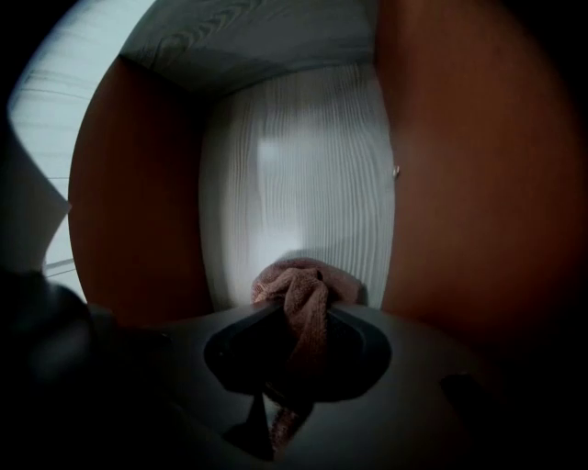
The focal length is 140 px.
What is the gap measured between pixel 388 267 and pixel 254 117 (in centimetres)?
18.1

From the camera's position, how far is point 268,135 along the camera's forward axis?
4.33 inches

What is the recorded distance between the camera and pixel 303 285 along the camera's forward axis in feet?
0.317

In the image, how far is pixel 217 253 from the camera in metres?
0.146

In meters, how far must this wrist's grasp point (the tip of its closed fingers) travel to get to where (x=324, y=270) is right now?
0.037

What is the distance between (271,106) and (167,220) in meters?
0.152

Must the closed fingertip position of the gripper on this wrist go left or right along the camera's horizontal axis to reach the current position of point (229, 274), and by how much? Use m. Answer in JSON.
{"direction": "left", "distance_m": 0.069}

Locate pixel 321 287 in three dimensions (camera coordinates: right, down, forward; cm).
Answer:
(1.8, 4.1, 9.6)

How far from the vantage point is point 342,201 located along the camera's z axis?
10.1cm

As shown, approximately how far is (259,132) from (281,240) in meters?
0.103

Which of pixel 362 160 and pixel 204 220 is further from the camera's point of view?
pixel 204 220

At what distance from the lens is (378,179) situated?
0.295ft

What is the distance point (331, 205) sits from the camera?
0.340 feet

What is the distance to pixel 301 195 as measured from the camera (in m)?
0.109

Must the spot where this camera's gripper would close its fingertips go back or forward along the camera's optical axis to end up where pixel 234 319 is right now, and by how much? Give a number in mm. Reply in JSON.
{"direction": "back", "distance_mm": 42}

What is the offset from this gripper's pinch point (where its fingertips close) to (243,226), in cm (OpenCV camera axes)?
(-4.4, -5.8, 2.4)

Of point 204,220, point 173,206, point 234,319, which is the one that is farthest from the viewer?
point 204,220

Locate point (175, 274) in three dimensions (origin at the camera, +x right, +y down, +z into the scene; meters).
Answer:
(-0.129, 0.045, 0.116)

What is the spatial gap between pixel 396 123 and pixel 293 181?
3.53 inches

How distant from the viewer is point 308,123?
0.323 ft

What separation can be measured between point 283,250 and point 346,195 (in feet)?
0.228

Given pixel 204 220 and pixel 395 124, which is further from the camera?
pixel 204 220

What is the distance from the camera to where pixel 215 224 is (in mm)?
141

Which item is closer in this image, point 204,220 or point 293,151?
point 293,151

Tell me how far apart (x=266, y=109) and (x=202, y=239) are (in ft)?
0.521

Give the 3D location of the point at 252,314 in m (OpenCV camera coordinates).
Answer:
(-0.027, 0.051, 0.075)

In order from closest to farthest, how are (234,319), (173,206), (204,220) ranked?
(234,319) < (173,206) < (204,220)
